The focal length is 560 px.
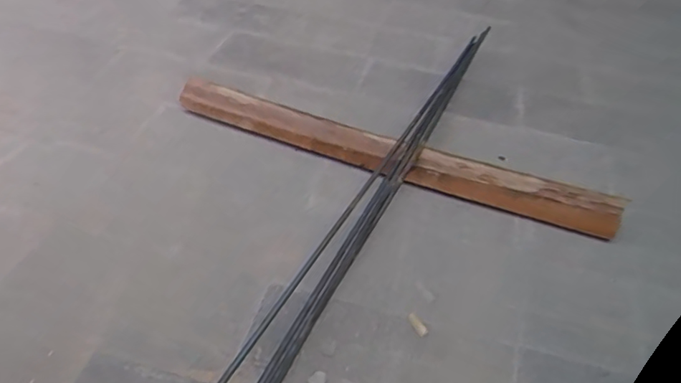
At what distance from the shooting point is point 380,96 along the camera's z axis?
1.066m

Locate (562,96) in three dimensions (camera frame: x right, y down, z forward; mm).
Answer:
(440, -188, 1114)

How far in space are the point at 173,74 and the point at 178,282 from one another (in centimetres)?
48.2

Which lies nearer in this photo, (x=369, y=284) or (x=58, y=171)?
(x=369, y=284)

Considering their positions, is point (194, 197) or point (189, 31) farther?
point (189, 31)

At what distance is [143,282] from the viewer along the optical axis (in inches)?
26.69

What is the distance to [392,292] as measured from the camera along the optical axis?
0.692m

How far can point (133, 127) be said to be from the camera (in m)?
0.912

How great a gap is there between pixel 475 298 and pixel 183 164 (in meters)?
0.465

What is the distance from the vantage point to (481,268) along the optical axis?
735mm

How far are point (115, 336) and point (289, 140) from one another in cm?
40.0

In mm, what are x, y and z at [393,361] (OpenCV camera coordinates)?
(59, 186, 616)

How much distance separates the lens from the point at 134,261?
2.300 ft

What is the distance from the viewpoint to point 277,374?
555 millimetres

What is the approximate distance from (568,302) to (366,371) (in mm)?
275

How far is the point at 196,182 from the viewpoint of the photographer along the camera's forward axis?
81.7 cm

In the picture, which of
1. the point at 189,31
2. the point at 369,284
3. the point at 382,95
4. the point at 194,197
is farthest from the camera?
the point at 189,31

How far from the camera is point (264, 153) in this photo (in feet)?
2.899

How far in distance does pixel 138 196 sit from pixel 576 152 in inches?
28.27

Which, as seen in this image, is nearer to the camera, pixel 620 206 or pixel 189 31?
pixel 620 206

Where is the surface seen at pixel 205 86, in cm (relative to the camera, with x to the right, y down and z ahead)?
(-22.5, -17.5, 93.5)

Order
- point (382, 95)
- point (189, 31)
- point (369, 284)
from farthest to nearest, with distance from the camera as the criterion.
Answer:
point (189, 31)
point (382, 95)
point (369, 284)

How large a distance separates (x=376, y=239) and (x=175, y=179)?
0.307 meters
